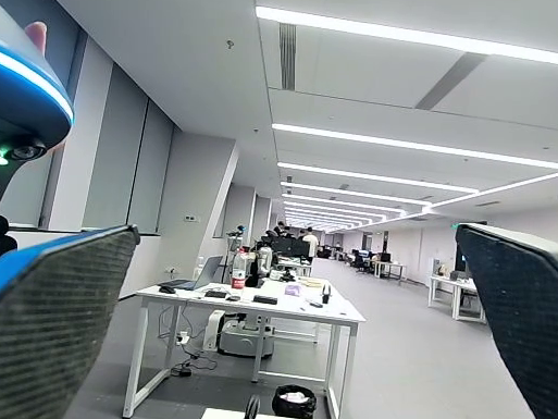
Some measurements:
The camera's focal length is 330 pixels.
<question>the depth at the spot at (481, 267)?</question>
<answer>8.4 cm</answer>
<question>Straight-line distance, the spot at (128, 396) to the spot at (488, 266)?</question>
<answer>212.4 cm</answer>
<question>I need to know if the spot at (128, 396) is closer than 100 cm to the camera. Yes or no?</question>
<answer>no</answer>
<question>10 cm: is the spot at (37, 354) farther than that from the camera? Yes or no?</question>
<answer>no</answer>
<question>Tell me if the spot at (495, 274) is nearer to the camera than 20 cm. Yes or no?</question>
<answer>yes</answer>
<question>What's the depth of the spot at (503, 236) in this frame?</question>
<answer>7.7 cm</answer>
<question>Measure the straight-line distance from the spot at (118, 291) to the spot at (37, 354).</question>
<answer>2.8 cm</answer>
